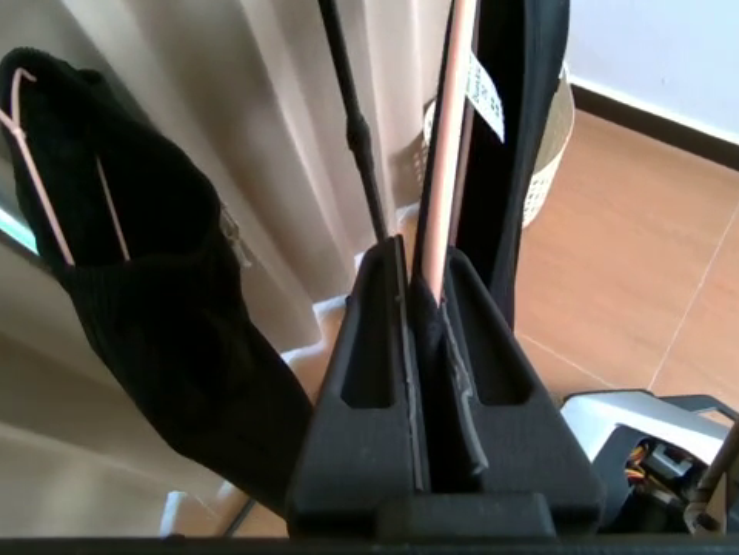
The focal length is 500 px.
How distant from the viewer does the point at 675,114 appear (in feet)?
4.95

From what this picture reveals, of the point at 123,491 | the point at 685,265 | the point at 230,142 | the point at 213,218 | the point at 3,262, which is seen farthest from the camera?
the point at 685,265

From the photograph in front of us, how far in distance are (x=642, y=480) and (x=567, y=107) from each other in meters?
0.92

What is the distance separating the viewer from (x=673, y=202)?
1503 mm

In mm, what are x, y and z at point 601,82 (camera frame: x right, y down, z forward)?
(735, -619, 1582)

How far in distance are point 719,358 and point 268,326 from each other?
115.5 centimetres

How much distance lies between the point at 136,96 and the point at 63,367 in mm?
429

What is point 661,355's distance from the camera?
1.31 meters

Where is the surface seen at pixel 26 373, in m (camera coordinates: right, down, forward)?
(-0.480, 0.135, 0.711)

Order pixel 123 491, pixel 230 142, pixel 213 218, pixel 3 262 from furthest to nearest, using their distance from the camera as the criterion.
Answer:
1. pixel 123 491
2. pixel 230 142
3. pixel 3 262
4. pixel 213 218

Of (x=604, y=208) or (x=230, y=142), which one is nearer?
(x=230, y=142)

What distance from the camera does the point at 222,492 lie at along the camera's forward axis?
1.32 metres

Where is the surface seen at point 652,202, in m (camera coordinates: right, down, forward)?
(0.859, -0.228, 1.515)

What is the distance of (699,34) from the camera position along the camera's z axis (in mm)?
1281

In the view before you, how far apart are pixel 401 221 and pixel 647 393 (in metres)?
0.83

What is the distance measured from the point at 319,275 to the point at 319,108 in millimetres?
453

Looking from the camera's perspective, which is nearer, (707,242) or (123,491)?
(123,491)

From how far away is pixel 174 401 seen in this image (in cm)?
34.4

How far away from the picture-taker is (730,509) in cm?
35.5

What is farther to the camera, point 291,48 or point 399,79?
point 399,79

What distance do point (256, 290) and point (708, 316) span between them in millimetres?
1183

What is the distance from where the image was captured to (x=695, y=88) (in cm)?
140.1

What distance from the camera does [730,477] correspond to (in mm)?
388
